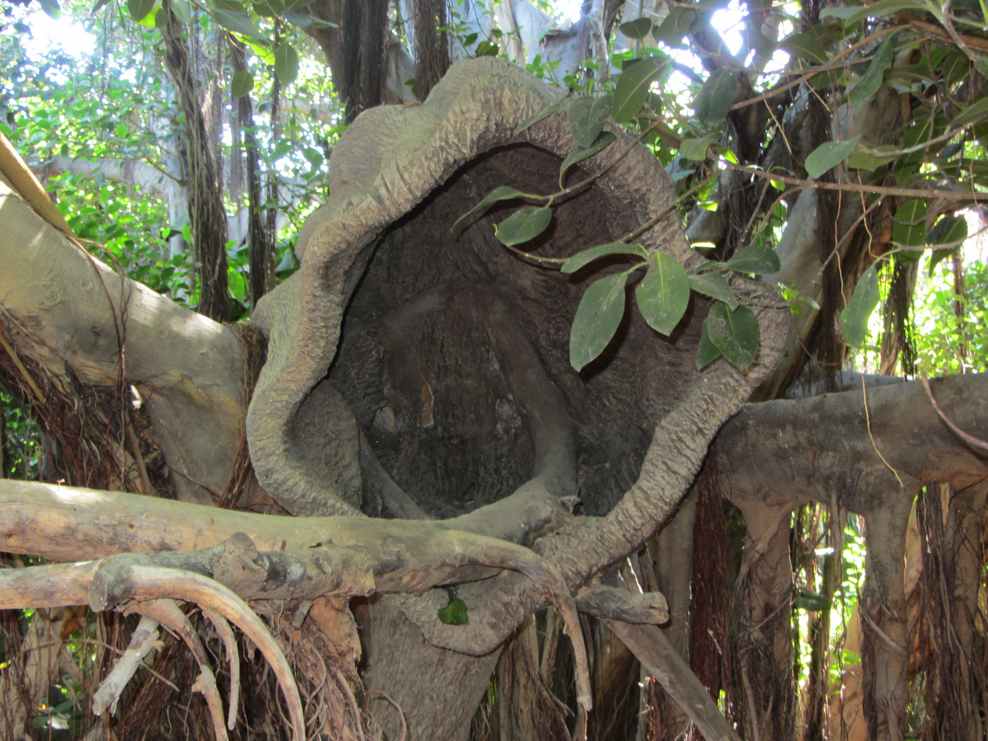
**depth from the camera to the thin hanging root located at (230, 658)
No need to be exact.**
160 cm

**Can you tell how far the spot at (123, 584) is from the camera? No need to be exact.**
153 cm

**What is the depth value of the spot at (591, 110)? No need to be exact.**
214 cm

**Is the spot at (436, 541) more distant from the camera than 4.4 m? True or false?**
false

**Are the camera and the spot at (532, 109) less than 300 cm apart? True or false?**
true

